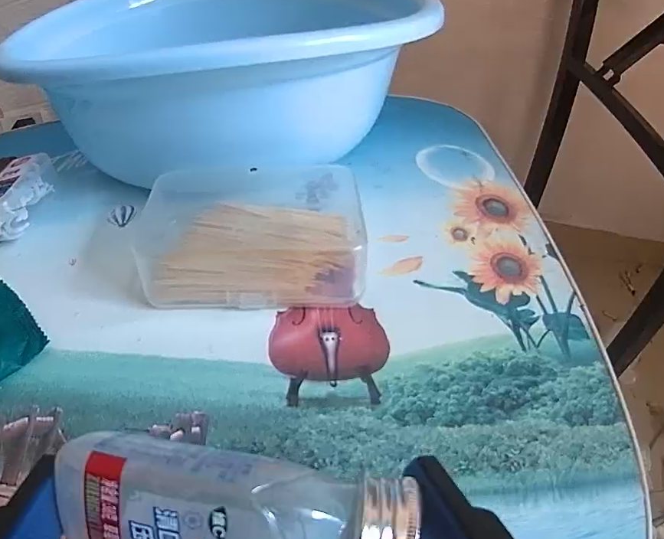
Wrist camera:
The scene depth at the point at (419, 435) is 0.152 meters.
In camera coordinates, the point at (326, 41) has a depth of 0.159 meters.
Checking the point at (248, 457) against the point at (475, 40), the one with less depth is the point at (248, 457).
The distance between the camera and the point at (623, 334) comes out to 0.506 meters.
Measured in 3D, the distance from the point at (475, 40) to the point at (547, 478) is 0.763 meters.
The straight-line distance between the point at (326, 41) and the point at (419, 435) is 0.142 meters.
